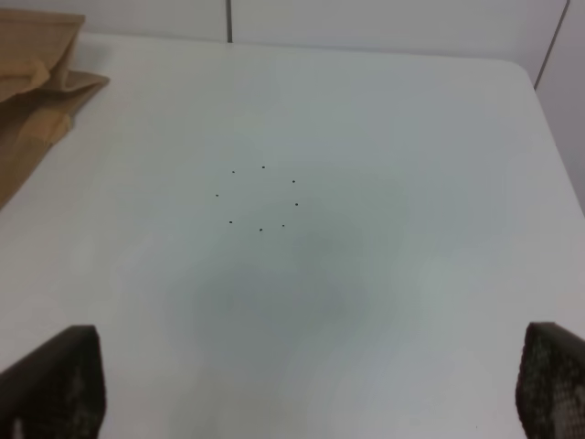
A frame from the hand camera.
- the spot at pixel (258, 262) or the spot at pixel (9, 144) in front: The spot at pixel (258, 262).
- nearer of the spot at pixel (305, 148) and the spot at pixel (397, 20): The spot at pixel (305, 148).
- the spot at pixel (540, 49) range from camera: 28.4 inches.
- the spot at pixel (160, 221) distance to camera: 19.8 inches.
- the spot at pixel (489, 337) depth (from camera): 17.2 inches.
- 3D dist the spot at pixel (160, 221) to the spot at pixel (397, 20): 15.9 inches.
